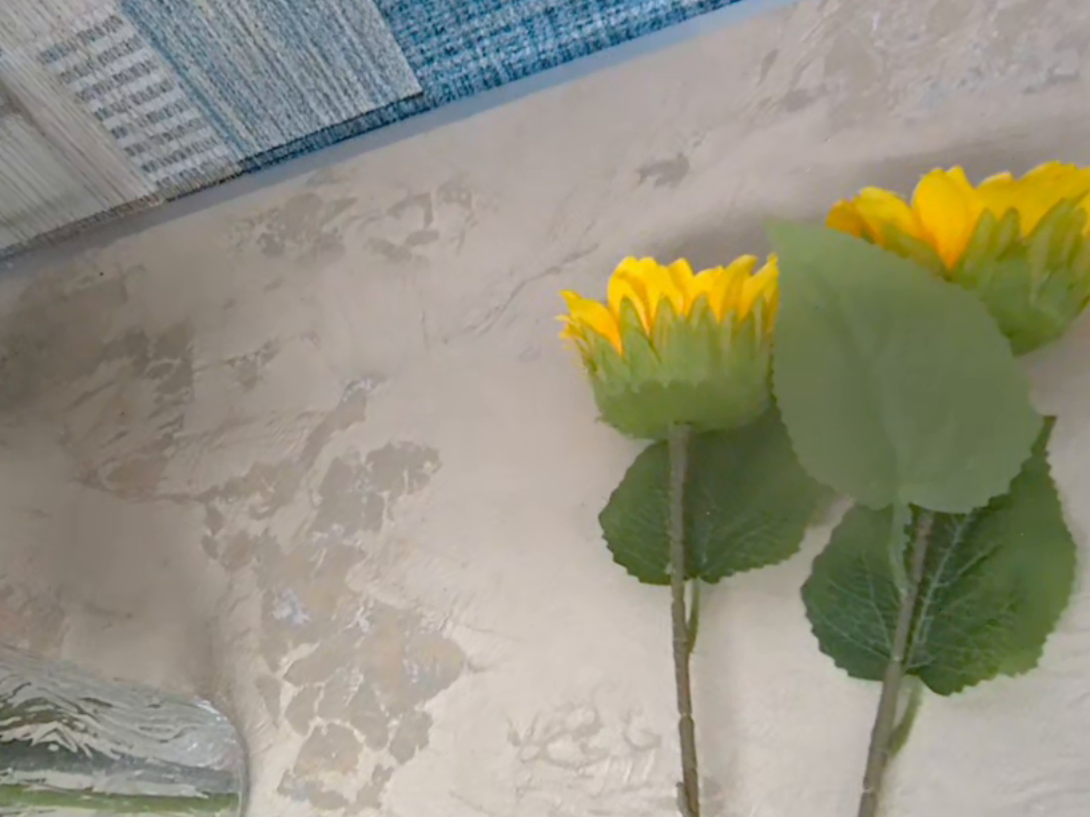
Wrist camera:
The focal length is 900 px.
Can you tell whether the small sunflower at (676, 337) is broader than 140 millimetres? Yes or no?
No.
Depth reading at the small sunflower at (676, 337)? (in millimeters)
About 286 millimetres.
please estimate depth for the stem at (917, 553)
(in millimeters)
About 266 millimetres.
How far is the stem at (917, 553) away from the small sunflower at (676, 337)? (in millimeters)
About 93 millimetres.
